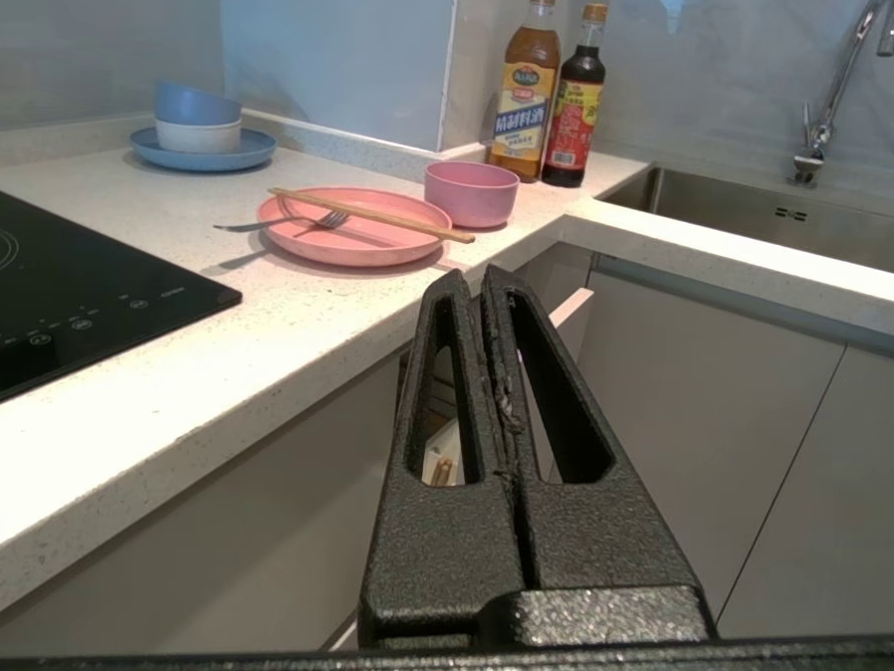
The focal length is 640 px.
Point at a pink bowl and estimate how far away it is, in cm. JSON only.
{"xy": [470, 189], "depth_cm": 72.4}
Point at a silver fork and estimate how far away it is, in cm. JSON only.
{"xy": [336, 216], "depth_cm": 70.5}
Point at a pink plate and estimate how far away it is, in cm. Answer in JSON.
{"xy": [390, 249], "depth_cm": 59.9}
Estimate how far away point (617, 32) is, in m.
1.268
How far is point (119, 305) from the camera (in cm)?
48.0
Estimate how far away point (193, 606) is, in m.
0.491
